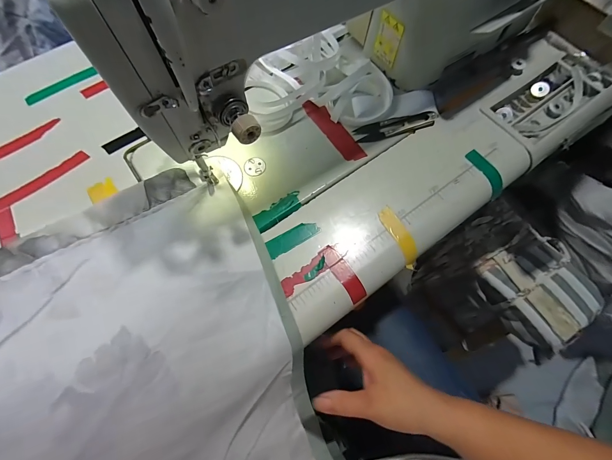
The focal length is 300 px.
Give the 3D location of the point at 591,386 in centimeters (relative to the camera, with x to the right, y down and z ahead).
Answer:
(90.0, 49.5, 94.8)

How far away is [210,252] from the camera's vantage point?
288mm

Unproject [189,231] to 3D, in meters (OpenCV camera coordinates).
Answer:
(-0.116, 0.001, 0.299)

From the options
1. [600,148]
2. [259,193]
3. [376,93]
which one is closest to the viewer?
[259,193]

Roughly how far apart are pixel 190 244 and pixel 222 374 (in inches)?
4.80

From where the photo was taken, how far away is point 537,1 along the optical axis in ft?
1.012

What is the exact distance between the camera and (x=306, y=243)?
1.033ft

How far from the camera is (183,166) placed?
0.341 metres

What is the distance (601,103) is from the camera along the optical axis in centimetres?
39.3

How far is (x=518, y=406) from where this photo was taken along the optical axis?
872 mm

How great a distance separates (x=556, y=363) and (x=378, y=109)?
3.563 feet

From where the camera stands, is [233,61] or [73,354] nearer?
[233,61]

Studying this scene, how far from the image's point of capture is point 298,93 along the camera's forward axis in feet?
1.222

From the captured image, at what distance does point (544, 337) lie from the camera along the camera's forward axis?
59.7 cm

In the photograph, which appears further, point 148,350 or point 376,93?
point 376,93

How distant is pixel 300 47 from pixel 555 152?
1.194 ft

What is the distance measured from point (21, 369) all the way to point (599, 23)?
713 millimetres

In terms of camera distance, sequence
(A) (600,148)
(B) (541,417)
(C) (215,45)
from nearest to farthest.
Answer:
(C) (215,45), (A) (600,148), (B) (541,417)

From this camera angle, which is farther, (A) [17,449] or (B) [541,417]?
(B) [541,417]

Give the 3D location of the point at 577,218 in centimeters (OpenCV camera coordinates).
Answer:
(68.2, -2.9, 75.5)

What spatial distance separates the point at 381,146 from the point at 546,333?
546 millimetres

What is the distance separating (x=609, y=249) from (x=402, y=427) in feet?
2.620

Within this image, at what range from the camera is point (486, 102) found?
0.386 metres
